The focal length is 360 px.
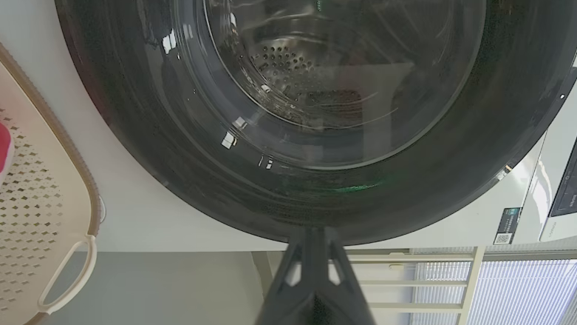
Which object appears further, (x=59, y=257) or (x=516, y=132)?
(x=59, y=257)

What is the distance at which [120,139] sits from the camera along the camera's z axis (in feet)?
1.434

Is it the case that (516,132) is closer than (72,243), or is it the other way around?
(516,132)

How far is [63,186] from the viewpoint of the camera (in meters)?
0.498

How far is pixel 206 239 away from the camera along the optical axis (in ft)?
1.681

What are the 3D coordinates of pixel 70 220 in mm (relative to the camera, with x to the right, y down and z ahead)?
(-310, 83, 519)

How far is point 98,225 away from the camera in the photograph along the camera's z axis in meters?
0.522

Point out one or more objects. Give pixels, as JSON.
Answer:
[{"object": "steel drum", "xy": [284, 56]}]

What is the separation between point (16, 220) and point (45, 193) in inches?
2.53

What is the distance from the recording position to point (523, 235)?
0.482m

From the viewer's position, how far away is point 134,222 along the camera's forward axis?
0.523 meters

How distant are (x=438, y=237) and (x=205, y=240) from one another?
33.9 centimetres

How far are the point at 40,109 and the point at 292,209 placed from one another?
32.0 centimetres

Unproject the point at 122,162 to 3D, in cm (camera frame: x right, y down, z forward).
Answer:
(-21.9, 0.1, 49.1)

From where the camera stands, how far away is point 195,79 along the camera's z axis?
43.9cm

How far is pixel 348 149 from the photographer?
47.7 centimetres

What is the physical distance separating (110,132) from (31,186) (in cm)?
14.0
